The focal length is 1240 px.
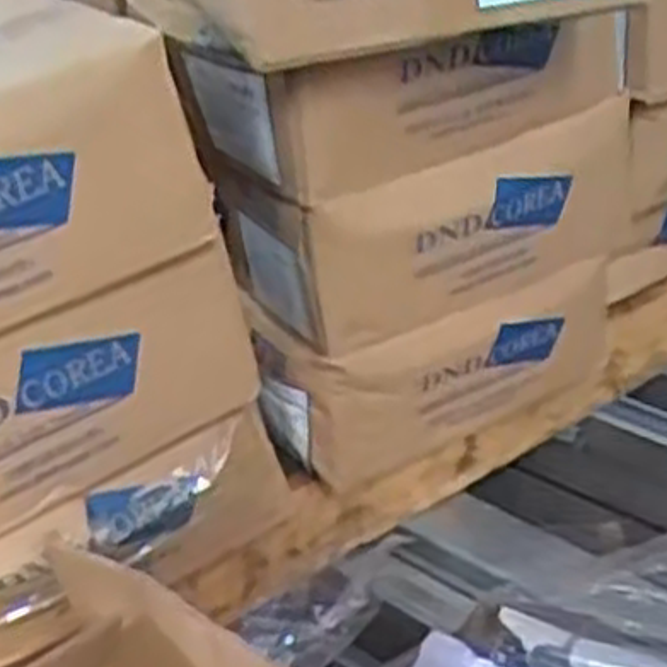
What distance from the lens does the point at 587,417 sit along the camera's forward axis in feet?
3.94

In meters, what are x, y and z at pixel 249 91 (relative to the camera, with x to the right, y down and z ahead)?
(-0.055, -0.162, 0.845)

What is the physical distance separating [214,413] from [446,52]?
0.29 meters

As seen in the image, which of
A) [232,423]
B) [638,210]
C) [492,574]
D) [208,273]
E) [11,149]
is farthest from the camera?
[638,210]

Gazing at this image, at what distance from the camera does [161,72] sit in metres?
0.73

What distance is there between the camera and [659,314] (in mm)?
1222

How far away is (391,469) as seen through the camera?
1035mm

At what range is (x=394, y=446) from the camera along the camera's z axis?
1.01 metres

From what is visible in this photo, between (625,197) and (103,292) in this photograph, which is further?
(625,197)

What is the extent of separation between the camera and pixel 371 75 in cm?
83.6

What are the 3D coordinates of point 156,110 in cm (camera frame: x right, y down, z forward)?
(-10.1, -12.8, 72.6)

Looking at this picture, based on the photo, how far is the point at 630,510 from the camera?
1117mm

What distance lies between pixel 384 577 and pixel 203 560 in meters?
0.19

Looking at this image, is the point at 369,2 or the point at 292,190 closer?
the point at 369,2

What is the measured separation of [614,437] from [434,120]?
445mm

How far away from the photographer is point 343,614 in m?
0.92

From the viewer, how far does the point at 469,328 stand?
99.5 cm

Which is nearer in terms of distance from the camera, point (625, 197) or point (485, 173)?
point (485, 173)

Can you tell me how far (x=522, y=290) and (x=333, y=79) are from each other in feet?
0.94

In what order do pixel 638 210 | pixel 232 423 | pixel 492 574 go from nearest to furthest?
pixel 232 423 < pixel 492 574 < pixel 638 210

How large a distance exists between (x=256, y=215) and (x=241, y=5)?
0.719 ft

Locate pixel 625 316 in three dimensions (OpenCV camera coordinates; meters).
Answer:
(0.281, -0.017, 1.181)

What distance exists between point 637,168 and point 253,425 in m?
0.42
